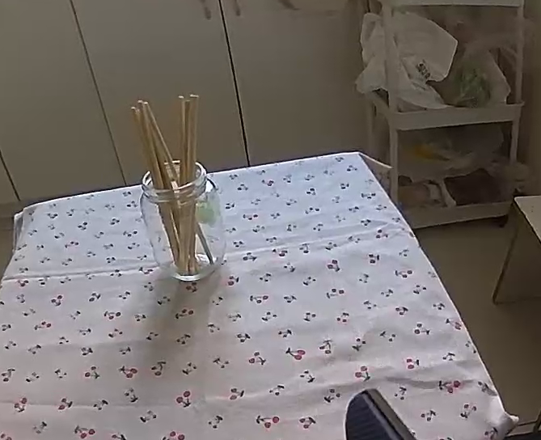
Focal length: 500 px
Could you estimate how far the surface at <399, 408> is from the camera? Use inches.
about 15.3 inches
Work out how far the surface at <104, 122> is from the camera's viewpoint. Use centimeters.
about 133.6 centimeters
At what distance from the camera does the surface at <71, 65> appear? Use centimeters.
about 123.0 centimeters
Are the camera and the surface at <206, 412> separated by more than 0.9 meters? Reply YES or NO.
NO
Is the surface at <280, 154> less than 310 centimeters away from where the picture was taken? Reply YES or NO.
YES
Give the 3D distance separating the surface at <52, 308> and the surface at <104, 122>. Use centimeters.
about 92.2 centimeters
